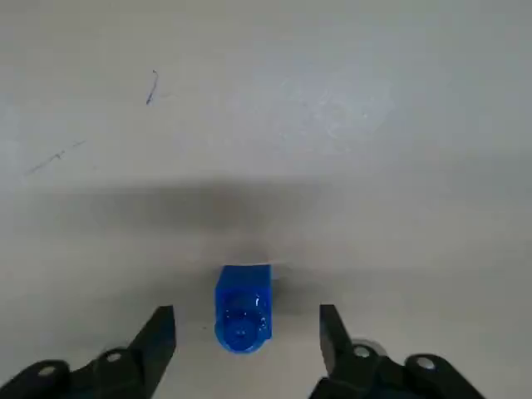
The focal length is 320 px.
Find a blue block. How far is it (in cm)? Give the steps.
Pixel: (243, 327)
Opposite edges: (216, 309), (271, 309)
Span in the image = 271 − 216 = 55 px
Physical span ≈ 2.8 cm
Distance from the camera = focal length × physical span / span in the image = 320 × 2.8 / 55 = 16.3 cm
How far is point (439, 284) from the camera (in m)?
0.207
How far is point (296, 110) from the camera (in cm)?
19.2
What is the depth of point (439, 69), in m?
0.190
